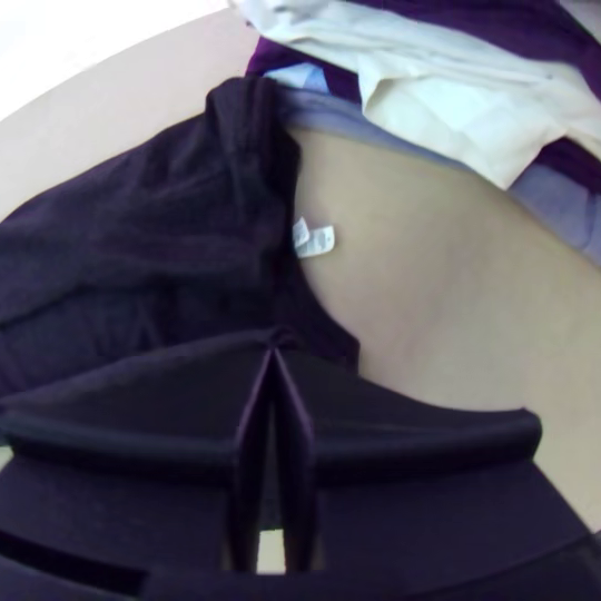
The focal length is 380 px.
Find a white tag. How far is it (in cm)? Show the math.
Pixel: (315, 240)
Opposite edges: (293, 239), (334, 232)
Apparent size = √((334 - 293)² + (239 - 232)²) = 42 px
Physical size ≈ 2.7 cm
Distance = focal length · physical size / apparent size = 380 · 2.7 / 42 = 24.4 cm
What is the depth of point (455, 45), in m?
0.158
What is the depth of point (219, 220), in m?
0.251
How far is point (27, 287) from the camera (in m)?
0.312
